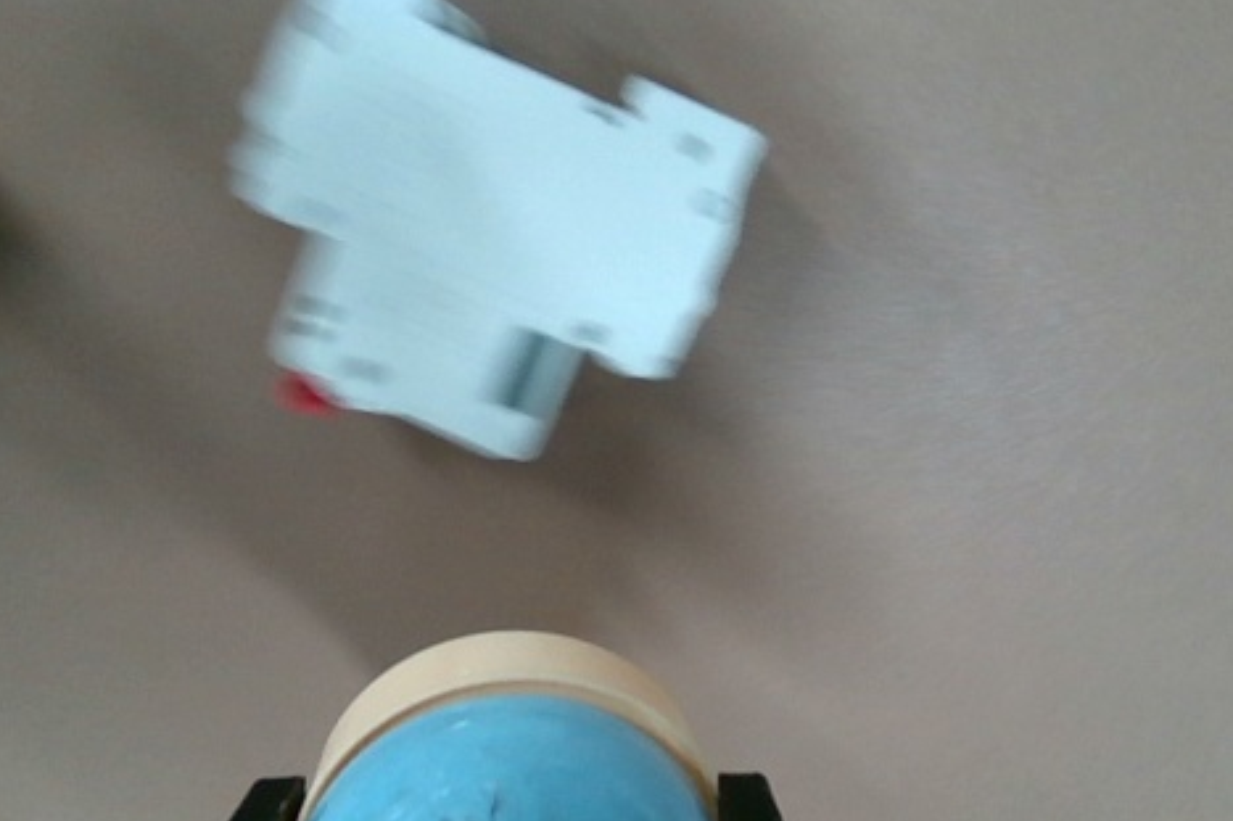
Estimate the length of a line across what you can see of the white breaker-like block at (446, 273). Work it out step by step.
Physical size ≈ 6.0 cm
Edge pixels: (385, 413), (536, 72)
Apparent size = √((536 - 385)² + (413 - 72)²) = 373 px
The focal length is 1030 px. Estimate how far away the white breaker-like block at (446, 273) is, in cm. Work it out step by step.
Depth = focal length · physical size / apparent size = 1030 · 6.0 / 373 = 16.6 cm
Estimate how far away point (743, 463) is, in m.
0.20
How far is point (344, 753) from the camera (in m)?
0.14
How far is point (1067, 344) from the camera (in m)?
0.19
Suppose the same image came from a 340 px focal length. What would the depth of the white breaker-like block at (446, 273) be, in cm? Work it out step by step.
Depth = focal length · physical size / apparent size = 340 · 6.0 / 373 = 5.5 cm
